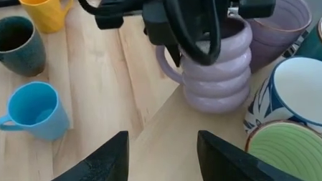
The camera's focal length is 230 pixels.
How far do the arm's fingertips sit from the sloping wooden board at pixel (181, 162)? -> I'd put it at 8.5 in.
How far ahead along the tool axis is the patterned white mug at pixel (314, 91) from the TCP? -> Approximately 5.5 in.
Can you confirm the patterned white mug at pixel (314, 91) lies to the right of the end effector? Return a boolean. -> True
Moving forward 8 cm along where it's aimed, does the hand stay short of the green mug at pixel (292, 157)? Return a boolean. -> True
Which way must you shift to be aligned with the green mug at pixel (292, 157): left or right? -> Right!
